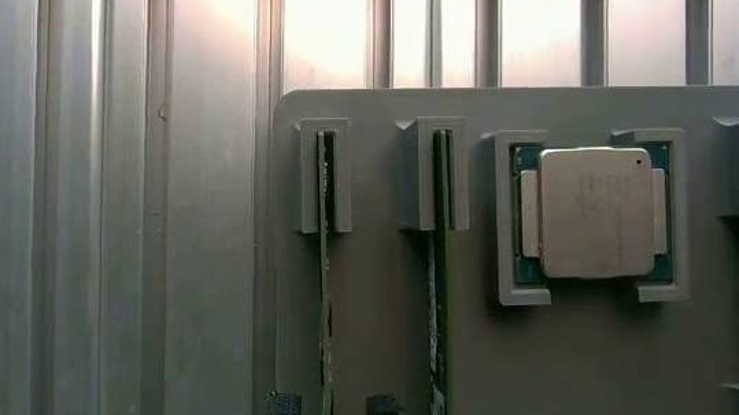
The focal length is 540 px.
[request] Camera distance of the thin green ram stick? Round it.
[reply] Estimated at 7 inches.
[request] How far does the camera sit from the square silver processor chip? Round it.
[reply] Approximately 7 inches.
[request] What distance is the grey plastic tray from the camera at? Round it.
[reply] It's roughly 7 inches from the lens.
